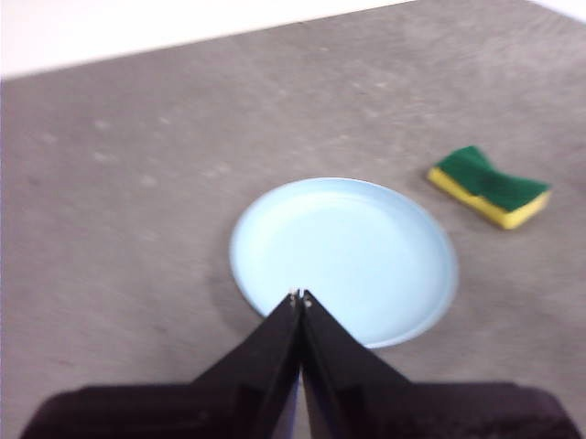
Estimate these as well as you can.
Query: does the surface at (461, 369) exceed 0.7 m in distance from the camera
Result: Nope.
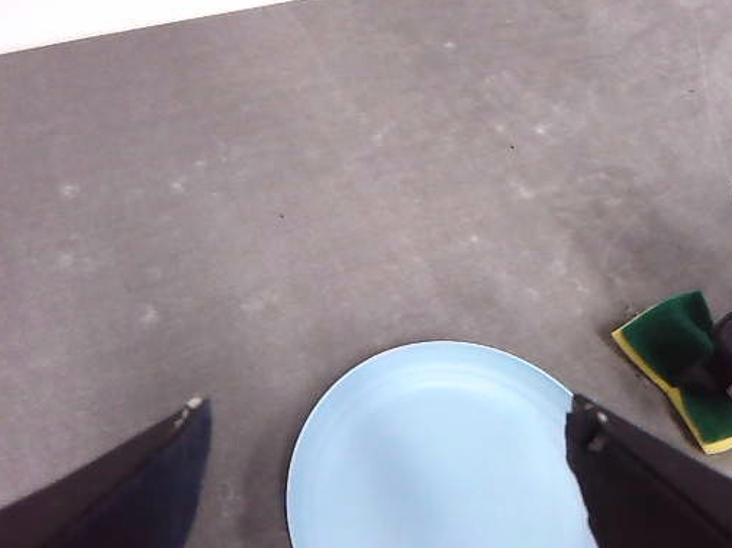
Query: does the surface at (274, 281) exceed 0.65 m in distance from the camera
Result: Nope.
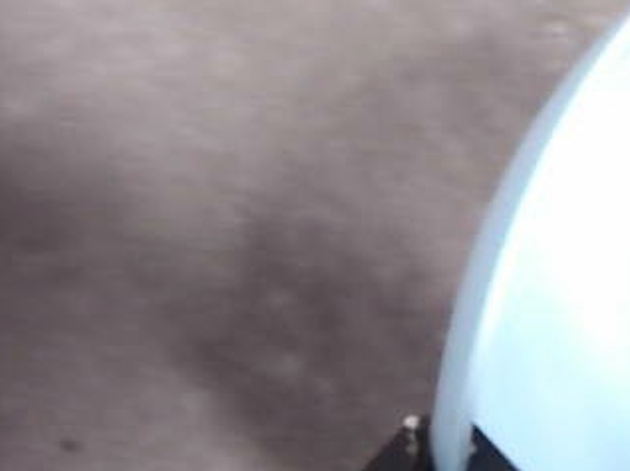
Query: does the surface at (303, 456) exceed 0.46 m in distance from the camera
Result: Nope.
